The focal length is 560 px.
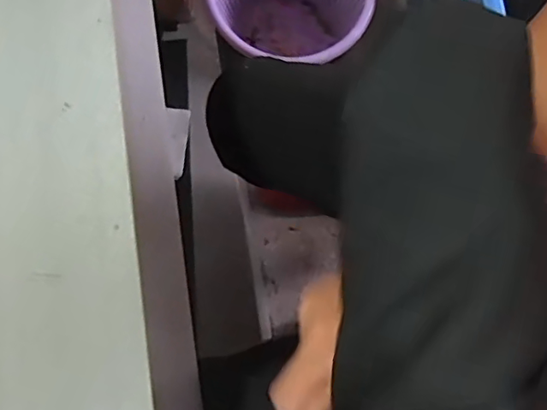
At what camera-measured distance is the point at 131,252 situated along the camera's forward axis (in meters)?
0.377

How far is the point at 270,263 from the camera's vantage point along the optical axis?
1092 mm

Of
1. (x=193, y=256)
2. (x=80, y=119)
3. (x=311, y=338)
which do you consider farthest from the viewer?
(x=193, y=256)

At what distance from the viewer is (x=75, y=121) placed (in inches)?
15.62

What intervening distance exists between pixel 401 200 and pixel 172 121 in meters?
0.729

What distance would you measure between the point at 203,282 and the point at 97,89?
505 millimetres

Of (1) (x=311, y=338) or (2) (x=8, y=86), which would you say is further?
(2) (x=8, y=86)

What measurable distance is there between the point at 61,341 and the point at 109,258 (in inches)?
2.26

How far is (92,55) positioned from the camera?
1.335ft

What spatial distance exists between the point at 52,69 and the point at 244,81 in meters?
0.239

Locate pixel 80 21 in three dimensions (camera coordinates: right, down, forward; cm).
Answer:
(-14.1, -13.5, 41.6)

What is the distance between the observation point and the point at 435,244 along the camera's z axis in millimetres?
233

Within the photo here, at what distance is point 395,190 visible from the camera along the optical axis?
24.1 centimetres

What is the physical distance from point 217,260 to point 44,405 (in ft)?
1.723

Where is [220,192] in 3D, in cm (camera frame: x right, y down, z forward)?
(-8.6, -2.3, 94.4)

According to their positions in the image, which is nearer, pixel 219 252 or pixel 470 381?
pixel 470 381

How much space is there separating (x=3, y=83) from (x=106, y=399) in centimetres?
23.0

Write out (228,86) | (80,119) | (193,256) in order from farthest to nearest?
(193,256) → (228,86) → (80,119)

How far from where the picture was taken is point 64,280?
0.377m

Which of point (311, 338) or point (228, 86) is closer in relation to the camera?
point (311, 338)

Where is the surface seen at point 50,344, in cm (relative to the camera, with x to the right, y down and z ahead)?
(-13.8, 8.6, 37.3)

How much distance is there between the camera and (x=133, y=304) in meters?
0.370

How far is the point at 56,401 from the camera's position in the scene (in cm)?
36.6
